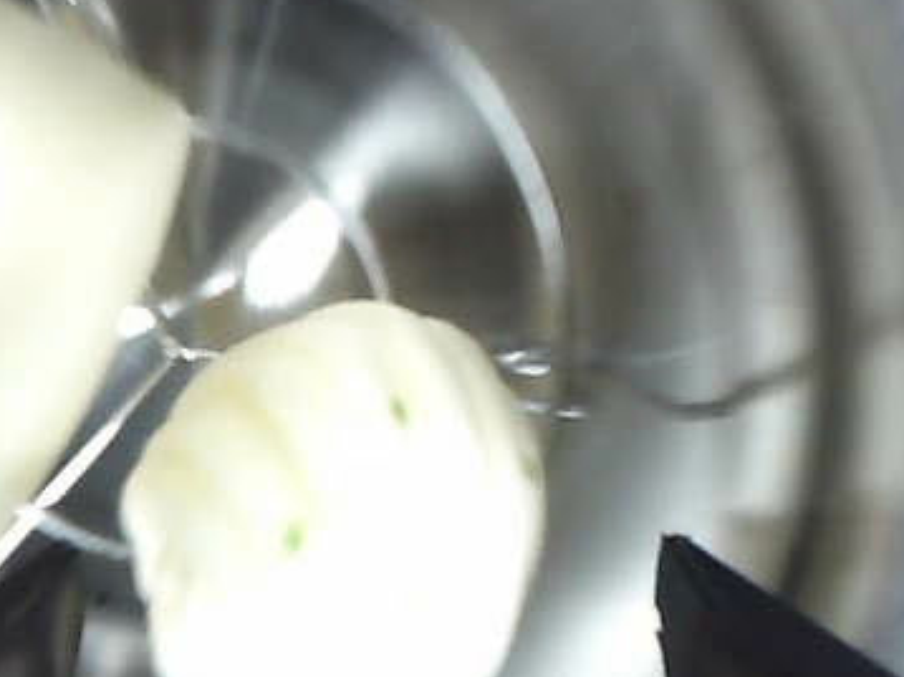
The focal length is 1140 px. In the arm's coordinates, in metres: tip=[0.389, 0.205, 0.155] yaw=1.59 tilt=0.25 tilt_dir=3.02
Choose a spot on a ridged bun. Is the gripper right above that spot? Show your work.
Ridged bun: at (334, 524)
Spot straight below the gripper: (375, 560)
Error right in the image: about -0.005 m
Error up in the image: about 0.004 m
Image right, in the arm's axes = (cos(yaw), sin(yaw)) = (cos(1.59), sin(1.59)) = (-0.019, 1.000)
Image up, in the arm's axes = (-sin(yaw), cos(yaw)) = (-1.000, -0.019)
Move = error right * image right + error up * image up = -0.005 * (-0.019, 1.000) + 0.004 * (-1.000, -0.019) = (-0.004, -0.005) m
Goal = tip + move = (0.389, 0.205) + (-0.004, -0.005) = (0.385, 0.200) m
Distance to move = sqrt((-0.004)^2 + (-0.005)^2) = 0.006 m
Lined up (within 0.02 m)? 0.006 < 0.02, so yes
